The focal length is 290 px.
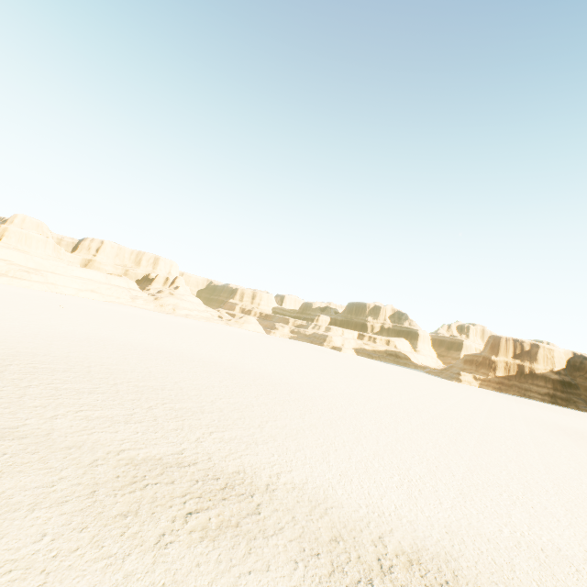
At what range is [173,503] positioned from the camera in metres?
7.61

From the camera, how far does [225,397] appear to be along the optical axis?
1802cm

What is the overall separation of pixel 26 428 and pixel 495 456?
24.0m

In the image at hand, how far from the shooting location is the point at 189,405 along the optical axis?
1515cm

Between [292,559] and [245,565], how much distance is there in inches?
43.9

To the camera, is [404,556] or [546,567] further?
[546,567]

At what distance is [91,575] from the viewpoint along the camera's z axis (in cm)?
528

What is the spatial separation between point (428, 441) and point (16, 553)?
19400mm

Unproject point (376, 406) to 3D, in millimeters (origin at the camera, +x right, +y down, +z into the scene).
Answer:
(7176, 9793, 25375)

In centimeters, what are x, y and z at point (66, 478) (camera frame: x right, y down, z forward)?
(-593, 483, 767)

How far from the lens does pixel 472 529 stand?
9.58 meters

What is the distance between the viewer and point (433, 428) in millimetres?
22078

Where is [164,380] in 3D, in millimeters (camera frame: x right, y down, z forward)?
(-8267, 5560, 18828)

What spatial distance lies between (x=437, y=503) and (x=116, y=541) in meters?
10.5

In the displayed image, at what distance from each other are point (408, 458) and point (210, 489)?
34.8 feet

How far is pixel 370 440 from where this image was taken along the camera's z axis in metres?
16.1

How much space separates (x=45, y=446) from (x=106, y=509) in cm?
368

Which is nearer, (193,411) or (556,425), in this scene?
(193,411)

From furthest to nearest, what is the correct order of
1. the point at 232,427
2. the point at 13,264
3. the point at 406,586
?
the point at 13,264 → the point at 232,427 → the point at 406,586

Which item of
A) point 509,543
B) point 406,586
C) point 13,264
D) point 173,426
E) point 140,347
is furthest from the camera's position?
point 13,264

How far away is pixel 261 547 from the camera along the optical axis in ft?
22.4

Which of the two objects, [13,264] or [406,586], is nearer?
[406,586]

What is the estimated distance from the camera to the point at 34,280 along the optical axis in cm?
6869
